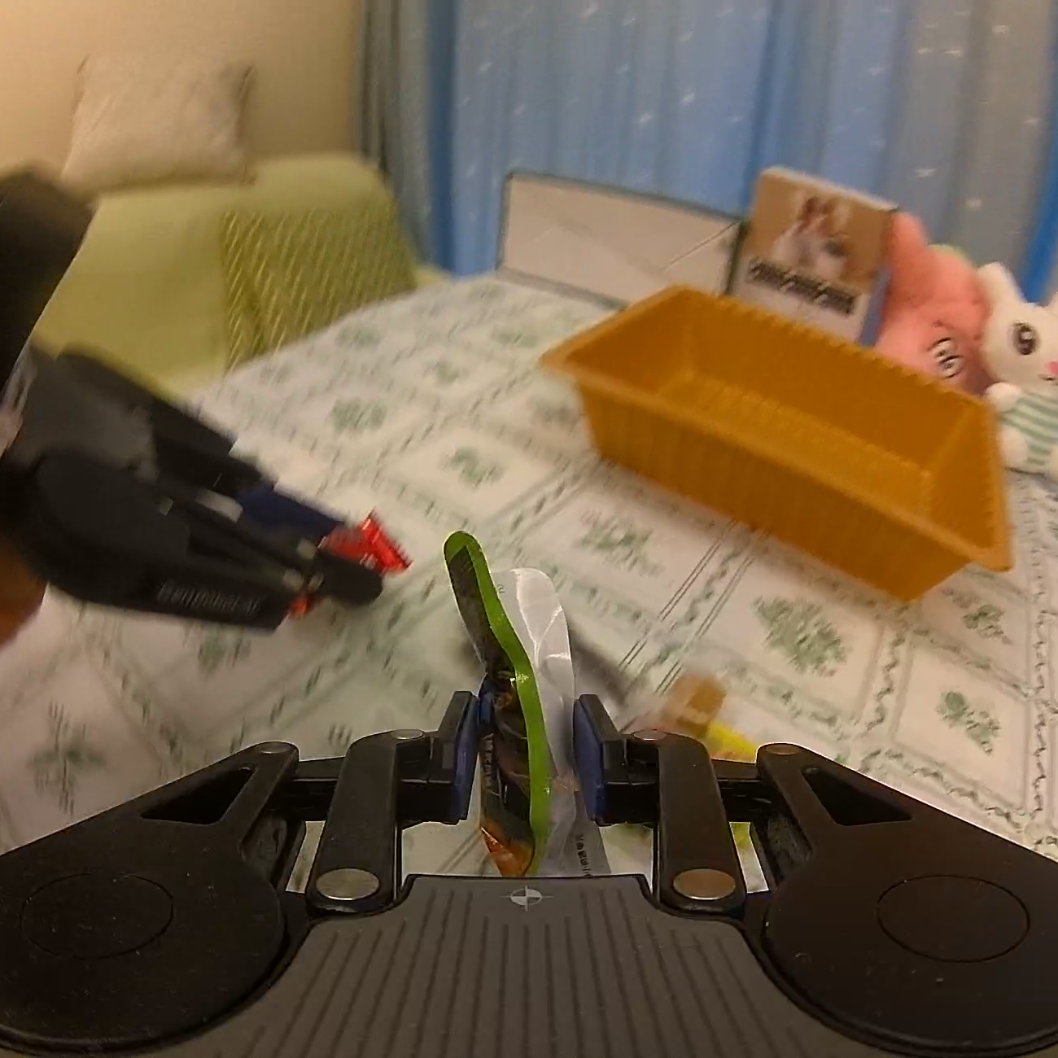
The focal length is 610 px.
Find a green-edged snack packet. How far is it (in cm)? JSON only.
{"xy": [537, 828], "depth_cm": 11.9}
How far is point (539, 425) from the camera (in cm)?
39.1
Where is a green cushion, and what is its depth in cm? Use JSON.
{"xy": [293, 269], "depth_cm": 107.0}
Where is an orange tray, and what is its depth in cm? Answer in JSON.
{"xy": [781, 424], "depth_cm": 41.3}
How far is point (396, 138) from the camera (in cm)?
122.8
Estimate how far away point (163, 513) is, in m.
0.14
